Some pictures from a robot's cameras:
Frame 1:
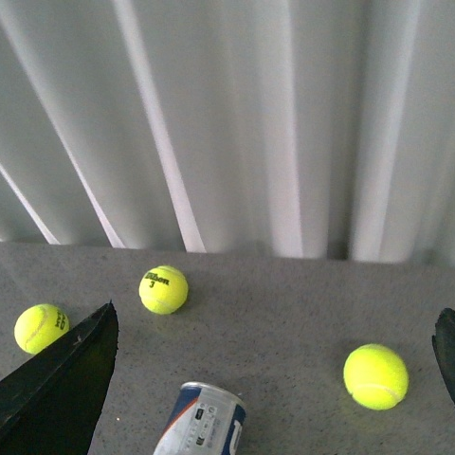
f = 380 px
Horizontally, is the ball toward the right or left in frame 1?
right
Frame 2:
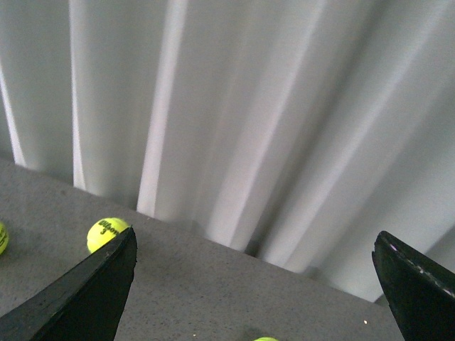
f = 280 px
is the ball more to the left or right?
left
